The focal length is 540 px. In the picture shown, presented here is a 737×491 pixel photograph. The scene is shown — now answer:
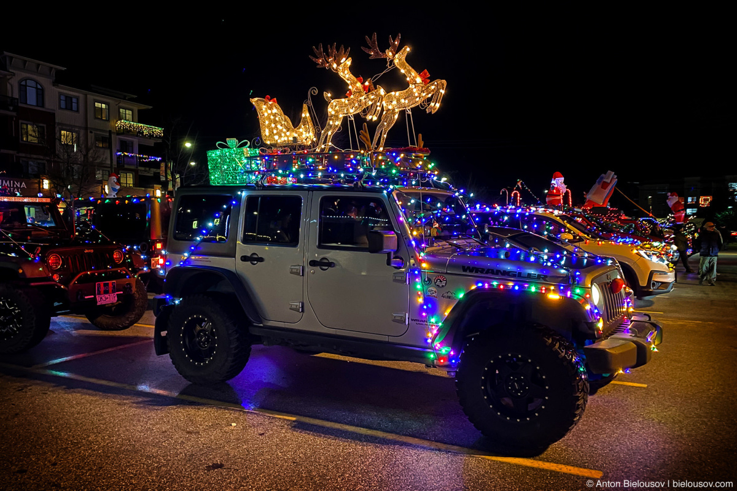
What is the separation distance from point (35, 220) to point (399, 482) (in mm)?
7345

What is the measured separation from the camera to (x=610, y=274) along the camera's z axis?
461 cm

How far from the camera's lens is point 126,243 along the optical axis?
1052 cm

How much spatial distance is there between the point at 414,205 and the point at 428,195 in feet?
1.17

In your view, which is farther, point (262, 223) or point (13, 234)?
point (13, 234)

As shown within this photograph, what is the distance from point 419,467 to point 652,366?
152 inches

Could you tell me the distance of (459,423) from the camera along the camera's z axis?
4676 millimetres

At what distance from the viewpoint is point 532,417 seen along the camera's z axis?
408 cm

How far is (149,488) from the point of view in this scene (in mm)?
3492

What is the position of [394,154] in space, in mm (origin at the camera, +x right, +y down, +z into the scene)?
(254, -888, 5305)

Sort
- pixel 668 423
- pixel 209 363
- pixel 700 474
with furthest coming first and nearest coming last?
pixel 209 363, pixel 668 423, pixel 700 474

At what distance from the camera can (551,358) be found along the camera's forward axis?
3980mm

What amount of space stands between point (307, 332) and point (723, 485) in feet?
11.1

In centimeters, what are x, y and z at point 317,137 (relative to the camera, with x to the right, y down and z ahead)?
(-90, -191, 965)

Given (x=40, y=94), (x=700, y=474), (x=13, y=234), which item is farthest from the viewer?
(x=40, y=94)

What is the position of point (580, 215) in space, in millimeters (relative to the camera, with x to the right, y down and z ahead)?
(4941, -694, 12688)

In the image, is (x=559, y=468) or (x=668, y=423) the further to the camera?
(x=668, y=423)

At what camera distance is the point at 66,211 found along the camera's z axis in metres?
9.59

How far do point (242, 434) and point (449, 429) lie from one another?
1.69 meters

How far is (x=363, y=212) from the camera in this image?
16.1 feet

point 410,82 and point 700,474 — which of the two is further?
point 410,82

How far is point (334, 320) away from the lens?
4988 millimetres

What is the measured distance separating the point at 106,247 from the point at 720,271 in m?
18.0
